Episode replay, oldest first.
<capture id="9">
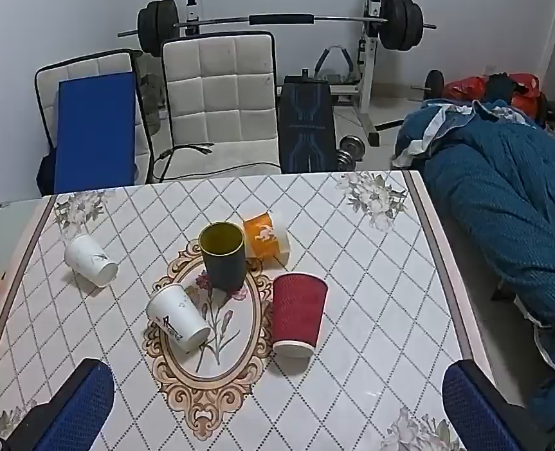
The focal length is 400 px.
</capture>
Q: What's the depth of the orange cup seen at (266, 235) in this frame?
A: 66 centimetres from the camera.
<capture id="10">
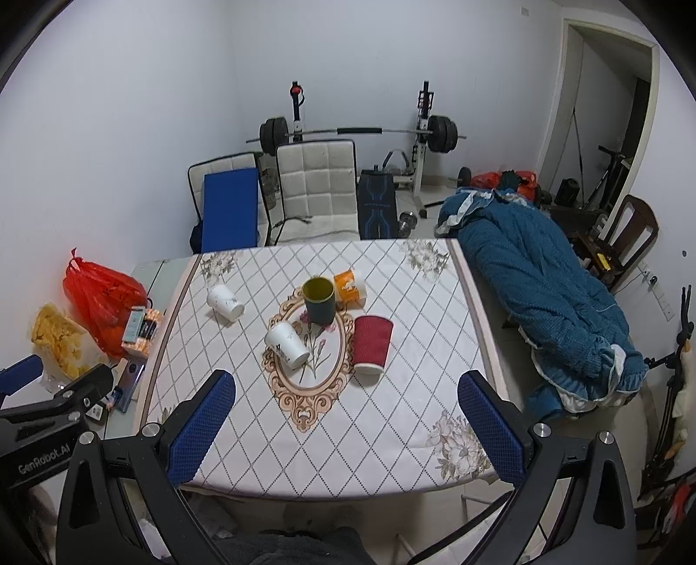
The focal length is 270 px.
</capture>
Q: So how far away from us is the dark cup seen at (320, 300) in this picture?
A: Its depth is about 55 centimetres.
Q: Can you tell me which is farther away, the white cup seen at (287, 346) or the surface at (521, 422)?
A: Farther: the white cup seen at (287, 346)
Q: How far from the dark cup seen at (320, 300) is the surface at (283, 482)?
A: Roughly 38 centimetres.
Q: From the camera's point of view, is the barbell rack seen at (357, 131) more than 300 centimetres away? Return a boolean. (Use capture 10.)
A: false
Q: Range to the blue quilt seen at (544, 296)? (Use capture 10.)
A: Estimated at 104 centimetres.
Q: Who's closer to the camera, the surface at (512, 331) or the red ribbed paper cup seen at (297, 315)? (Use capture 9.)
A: The red ribbed paper cup seen at (297, 315) is nearer.
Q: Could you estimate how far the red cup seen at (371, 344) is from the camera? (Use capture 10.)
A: Estimated at 53 centimetres.
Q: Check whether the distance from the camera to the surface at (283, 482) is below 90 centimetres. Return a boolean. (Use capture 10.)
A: true
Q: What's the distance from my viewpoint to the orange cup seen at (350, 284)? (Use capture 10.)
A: 63 centimetres, roughly.
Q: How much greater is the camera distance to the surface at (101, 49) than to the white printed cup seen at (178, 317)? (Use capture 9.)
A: Approximately 127 centimetres.
